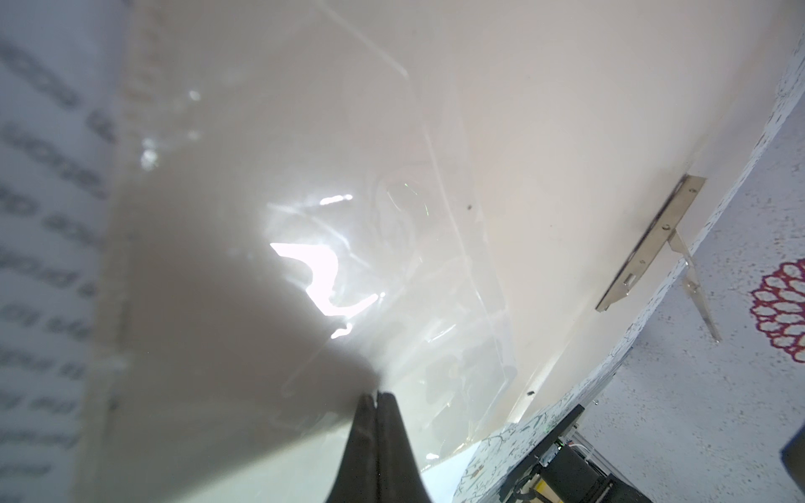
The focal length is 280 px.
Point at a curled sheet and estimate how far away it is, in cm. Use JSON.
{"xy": [392, 318], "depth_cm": 7.5}
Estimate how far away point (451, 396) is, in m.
0.126
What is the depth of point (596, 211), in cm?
11.9
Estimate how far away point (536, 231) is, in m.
0.096
